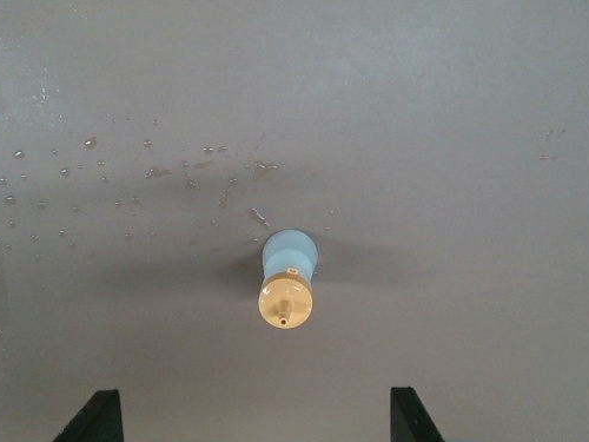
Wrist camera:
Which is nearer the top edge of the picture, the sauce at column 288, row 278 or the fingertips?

the sauce at column 288, row 278

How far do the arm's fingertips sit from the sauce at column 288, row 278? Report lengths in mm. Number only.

280

